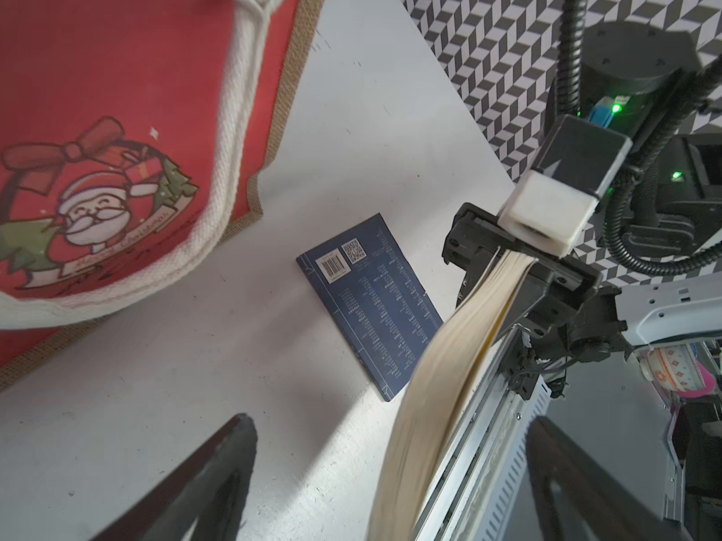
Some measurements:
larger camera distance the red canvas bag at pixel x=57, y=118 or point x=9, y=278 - point x=9, y=278
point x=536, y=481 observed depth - 3.3 inches
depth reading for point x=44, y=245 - 6.0 inches
